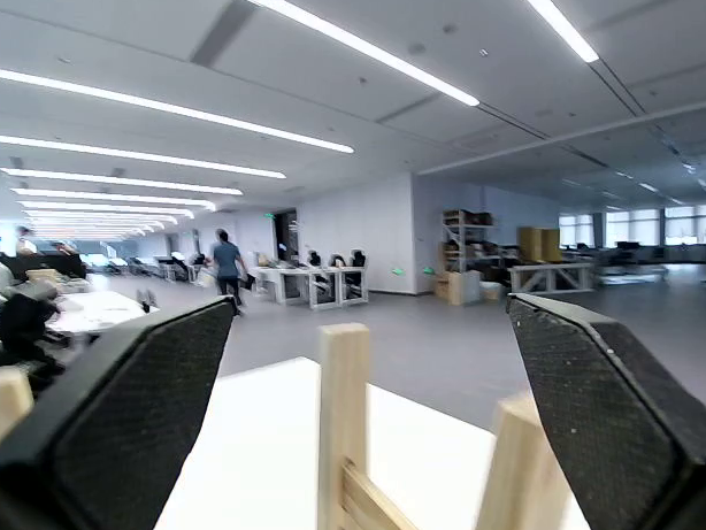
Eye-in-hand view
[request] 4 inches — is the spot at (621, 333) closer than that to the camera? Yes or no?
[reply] Yes.
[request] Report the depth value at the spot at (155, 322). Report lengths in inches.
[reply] That's 2.7 inches.
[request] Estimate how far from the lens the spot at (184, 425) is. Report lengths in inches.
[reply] 2.9 inches.
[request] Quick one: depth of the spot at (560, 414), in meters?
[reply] Somewhere near 0.071 meters.
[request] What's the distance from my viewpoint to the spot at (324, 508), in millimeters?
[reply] About 208 millimeters.
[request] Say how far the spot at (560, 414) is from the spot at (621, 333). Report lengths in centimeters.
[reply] Close to 2.1 centimeters.
